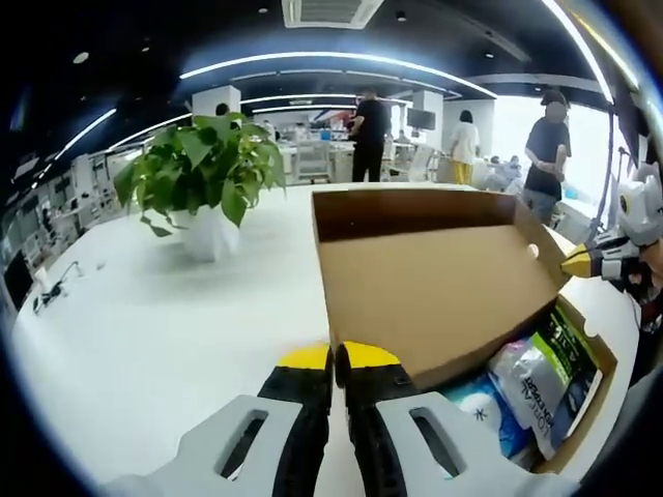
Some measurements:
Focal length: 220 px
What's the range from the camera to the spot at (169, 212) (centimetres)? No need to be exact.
In camera coordinates, the spot at (169, 212) has a depth of 30 centimetres.
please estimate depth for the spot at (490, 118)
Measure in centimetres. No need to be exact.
The spot at (490, 118) has a depth from the camera of 381 centimetres.
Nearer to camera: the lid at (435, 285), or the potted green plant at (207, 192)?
Between the lid at (435, 285) and the potted green plant at (207, 192), the one closer to the camera is the lid.
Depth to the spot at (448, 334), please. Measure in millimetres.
The spot at (448, 334) sits 149 millimetres from the camera.
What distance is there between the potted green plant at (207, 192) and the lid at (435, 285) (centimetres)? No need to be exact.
Measured point to point, the potted green plant at (207, 192) and the lid at (435, 285) are 36 centimetres apart.
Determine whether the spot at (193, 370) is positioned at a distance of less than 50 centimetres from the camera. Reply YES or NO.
YES
